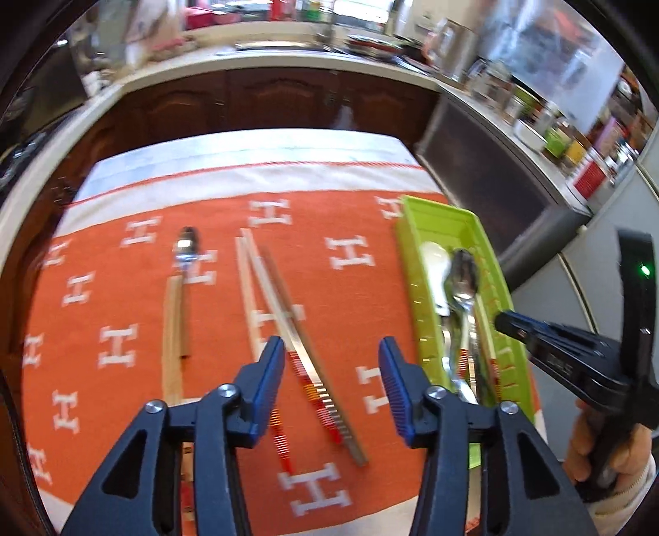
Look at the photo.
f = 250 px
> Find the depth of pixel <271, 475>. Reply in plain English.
The image puts pixel <271, 475> at a depth of 0.157 m.
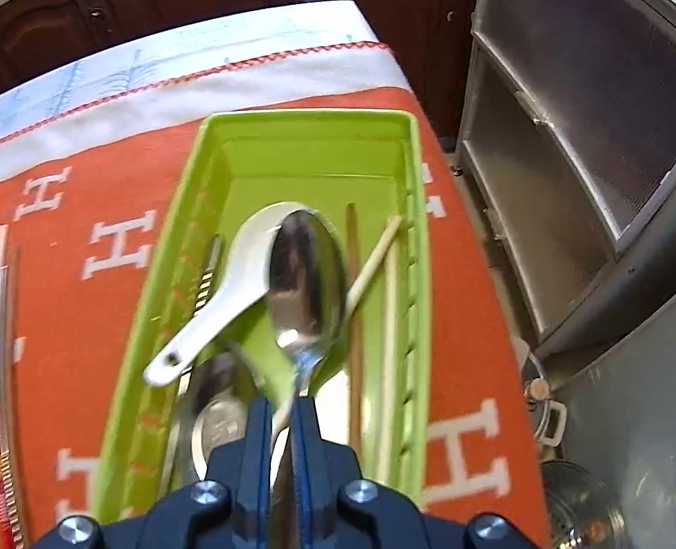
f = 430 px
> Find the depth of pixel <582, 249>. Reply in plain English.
The image puts pixel <582, 249> at a depth of 0.595 m.
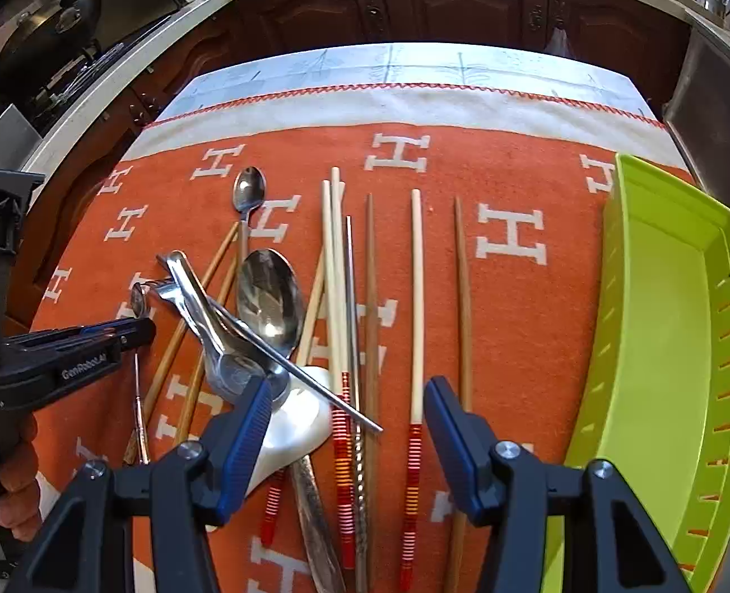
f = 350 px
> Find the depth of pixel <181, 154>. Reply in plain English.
The image puts pixel <181, 154> at a depth of 0.312 m.
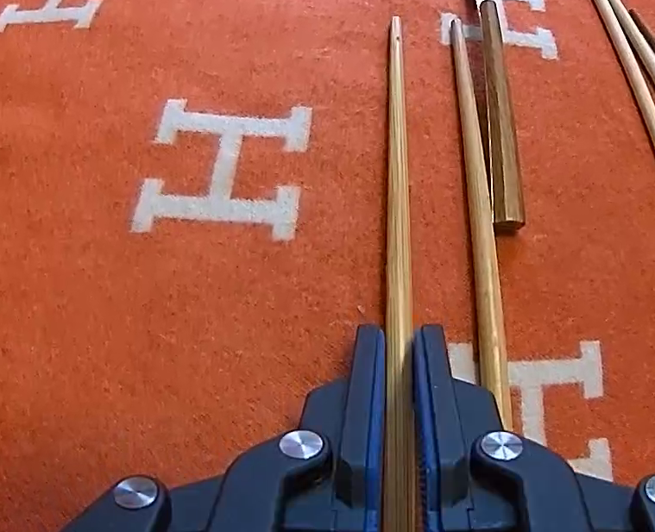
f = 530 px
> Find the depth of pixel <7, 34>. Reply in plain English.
The image puts pixel <7, 34> at a depth of 0.161 m.
